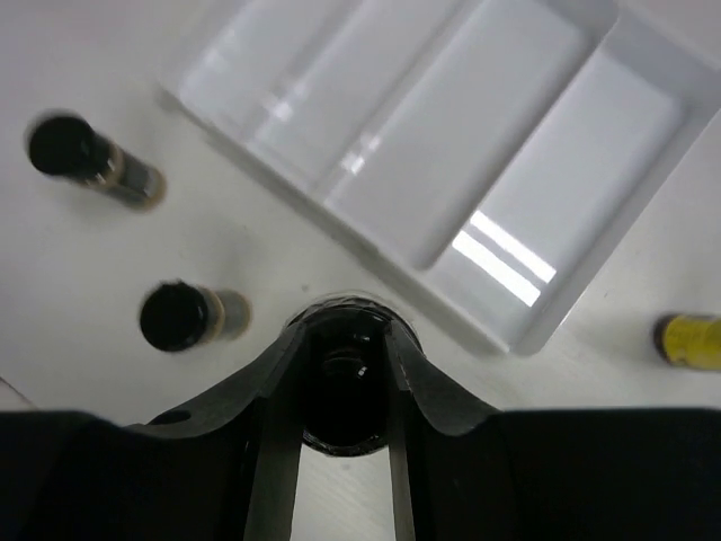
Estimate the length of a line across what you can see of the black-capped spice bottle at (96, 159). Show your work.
Actual span ≈ 3.4 cm
Opposite edges: (86, 187), (105, 138)
Apparent span = sqrt((105 - 86)^2 + (187 - 138)^2) = 53 px
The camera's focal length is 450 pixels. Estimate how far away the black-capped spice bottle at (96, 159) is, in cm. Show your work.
Depth = focal length * actual span / apparent span = 450 * 3.4 / 53 = 28.9 cm
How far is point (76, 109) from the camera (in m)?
0.376
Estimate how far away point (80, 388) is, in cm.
35.6
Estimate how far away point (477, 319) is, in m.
0.356
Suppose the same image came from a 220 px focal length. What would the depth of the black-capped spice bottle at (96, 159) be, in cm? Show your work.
Depth = focal length * actual span / apparent span = 220 * 3.4 / 53 = 14.1 cm
